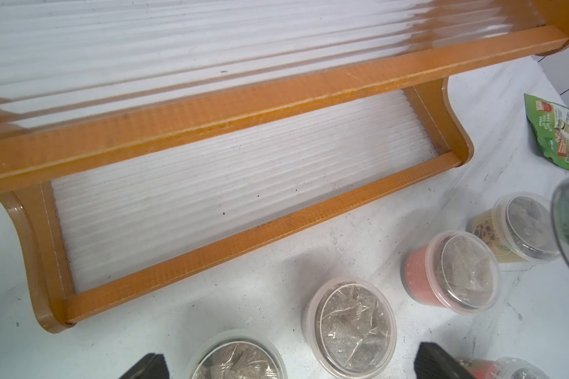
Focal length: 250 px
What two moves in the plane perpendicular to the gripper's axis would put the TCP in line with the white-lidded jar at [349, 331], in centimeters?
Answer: right: 6.4 / down: 8.6
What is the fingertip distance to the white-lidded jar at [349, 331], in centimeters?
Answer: 13.7
